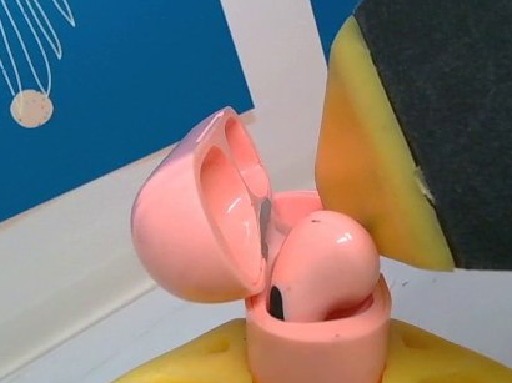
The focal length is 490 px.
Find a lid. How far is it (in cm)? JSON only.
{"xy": [206, 218], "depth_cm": 6.3}
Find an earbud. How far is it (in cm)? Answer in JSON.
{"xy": [326, 268], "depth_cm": 6.8}
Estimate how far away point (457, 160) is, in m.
0.055
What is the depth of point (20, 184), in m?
0.461
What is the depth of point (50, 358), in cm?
45.9
